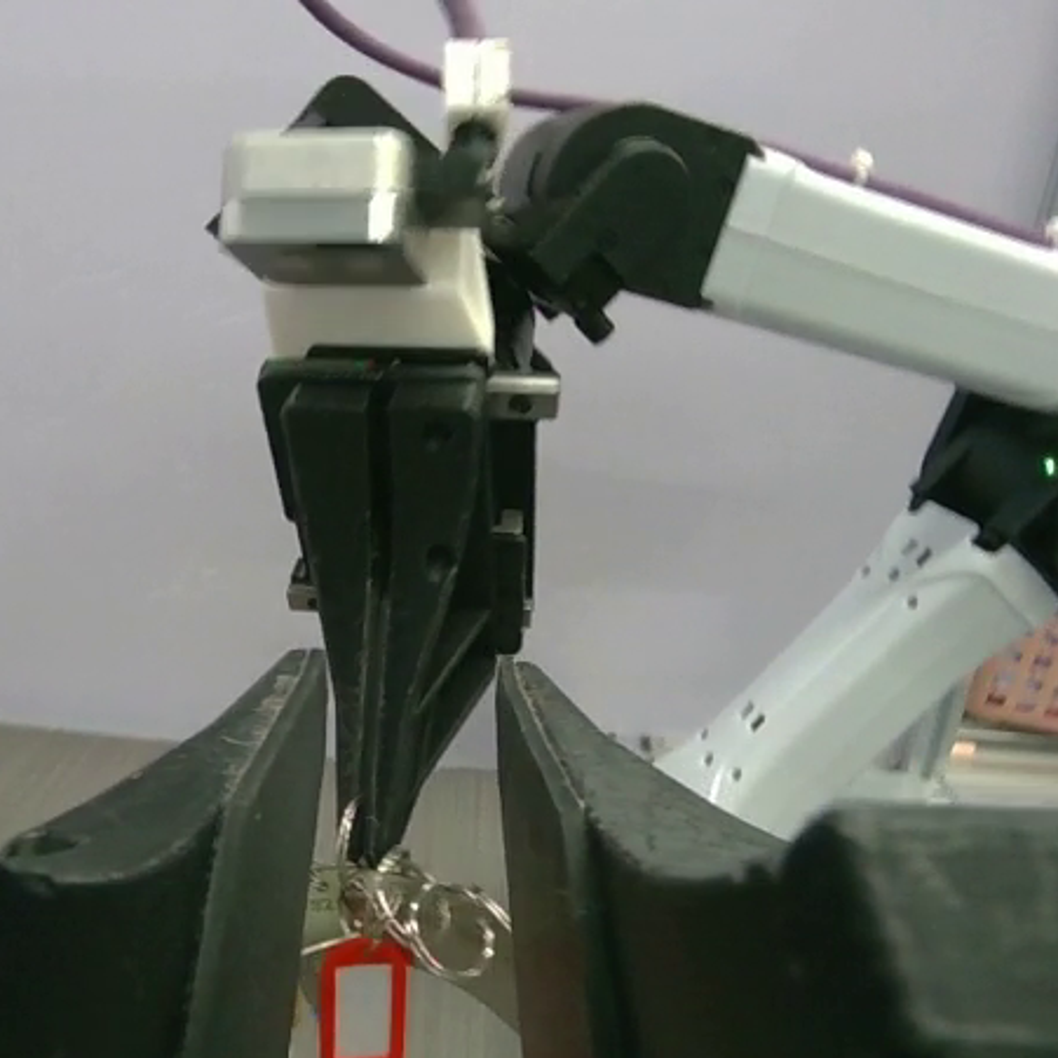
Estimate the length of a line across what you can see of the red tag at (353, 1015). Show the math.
Real span ~ 2.1 cm
Opposite edges: (320, 1014), (407, 1017)
Span in the image = sqrt((407 - 320)**2 + (1017 - 1014)**2) = 87 px
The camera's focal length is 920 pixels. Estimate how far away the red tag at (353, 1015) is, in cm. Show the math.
Distance = focal length * real span / span in the image = 920 * 2.1 / 87 = 22.2 cm
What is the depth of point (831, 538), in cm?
70.8
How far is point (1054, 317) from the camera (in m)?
0.334
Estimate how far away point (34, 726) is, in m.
0.781
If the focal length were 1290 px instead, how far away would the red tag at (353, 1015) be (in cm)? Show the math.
Distance = focal length * real span / span in the image = 1290 * 2.1 / 87 = 31.1 cm
